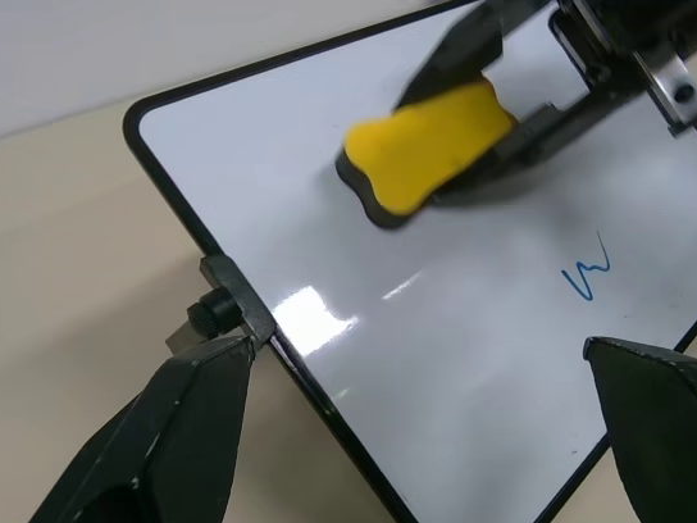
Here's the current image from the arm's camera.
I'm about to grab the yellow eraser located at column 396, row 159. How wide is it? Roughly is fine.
0.03 meters
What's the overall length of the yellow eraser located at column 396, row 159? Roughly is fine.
0.07 meters
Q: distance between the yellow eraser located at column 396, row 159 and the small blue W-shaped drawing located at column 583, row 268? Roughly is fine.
0.10 meters
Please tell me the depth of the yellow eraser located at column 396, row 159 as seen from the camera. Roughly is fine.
0.18 meters
